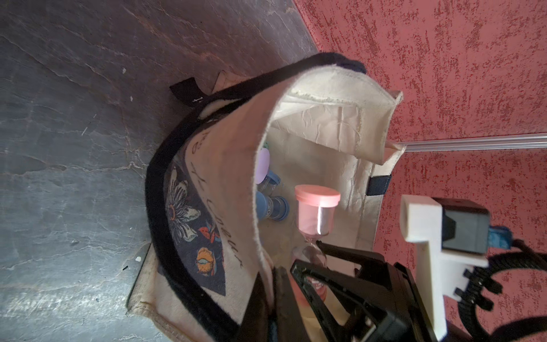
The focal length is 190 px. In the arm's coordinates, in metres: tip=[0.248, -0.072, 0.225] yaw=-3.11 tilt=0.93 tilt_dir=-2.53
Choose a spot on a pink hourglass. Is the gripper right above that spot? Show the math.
Pink hourglass: at (316, 213)
Going straight down, the gripper lands at: (142, 211)
Offset right in the picture ≈ 0.103 m
Offset up in the picture ≈ 0.008 m
Picture right, in the arm's axes = (cos(yaw), sin(yaw)) = (cos(-3.11), sin(-3.11)) = (-1.000, -0.032)
Picture up, in the arm's axes = (-sin(yaw), cos(yaw)) = (0.032, -1.000)
Move = offset right × picture right + offset up × picture up = 0.103 × (-1.000, -0.032) + 0.008 × (0.032, -1.000) = (-0.103, -0.011) m
Target = tip + move = (0.248, -0.072) + (-0.103, -0.011) = (0.145, -0.083) m
Distance to move = √((-0.103)² + (-0.011)²) = 0.104 m
Lined up (within 0.02 m)? 0.104 ≥ 0.02, so no
